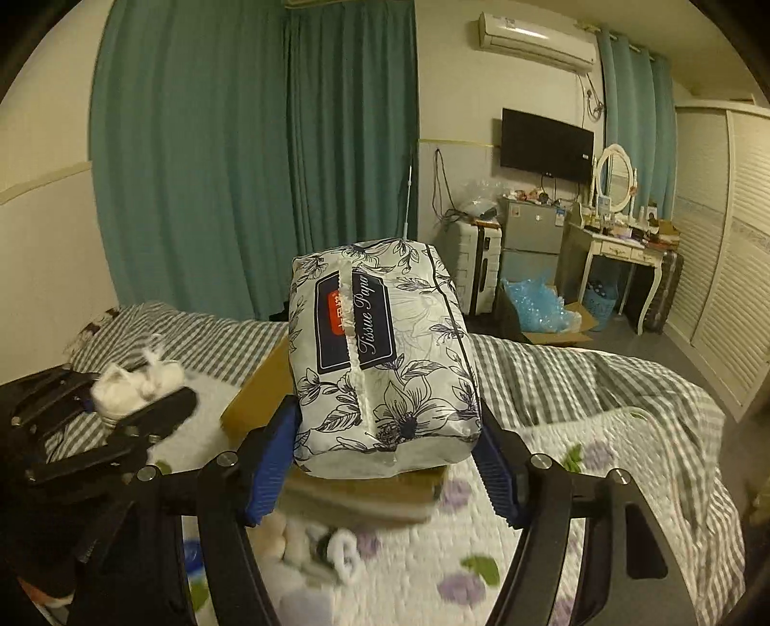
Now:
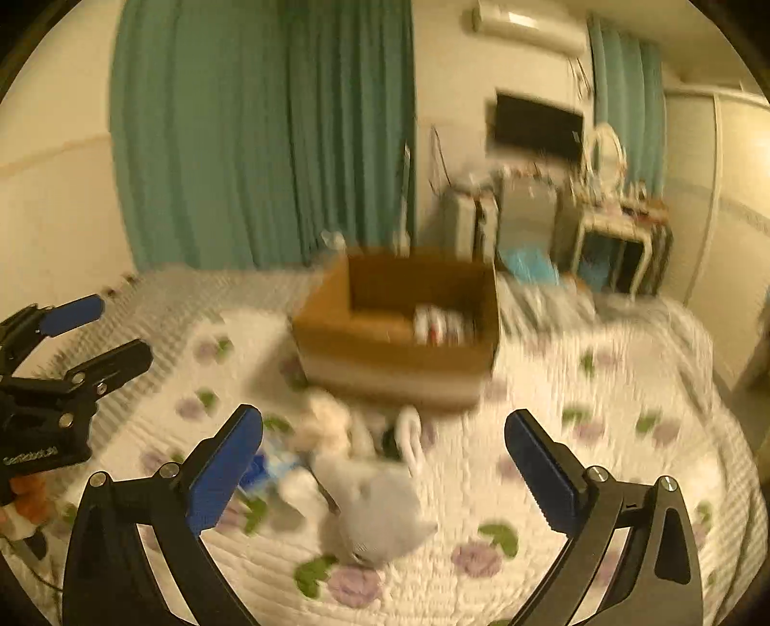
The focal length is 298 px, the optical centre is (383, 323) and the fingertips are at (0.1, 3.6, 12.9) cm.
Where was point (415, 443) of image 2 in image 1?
[350, 555]
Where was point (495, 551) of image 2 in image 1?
out of view
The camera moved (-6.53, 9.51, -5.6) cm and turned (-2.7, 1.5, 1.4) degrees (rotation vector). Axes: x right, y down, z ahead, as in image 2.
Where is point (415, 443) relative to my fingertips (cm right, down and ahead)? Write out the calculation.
In image 1: (350, 555)
Lens distortion: too large to triangulate
Depth by eye ≈ 28.7 cm
Right of the camera ≈ 3.2 cm
Down from the camera ≈ 12.3 cm
From the fingertips = (right, down, depth) - fingertips = (3.2, 12.3, 28.7) - (0.1, 3.6, 12.9) = (3.1, 8.7, 15.8) cm
Between the fingers? no
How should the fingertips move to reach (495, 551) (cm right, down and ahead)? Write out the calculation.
In image 1: out of view, so can't triangulate
Depth by eye ≈ 19.7 cm
Right of the camera ≈ 10.2 cm
Down from the camera ≈ 20.7 cm
From the fingertips = (right, down, depth) - fingertips = (10.2, 20.7, 19.7) - (0.1, 3.6, 12.9) = (10.1, 17.1, 6.8) cm
Between the fingers? no
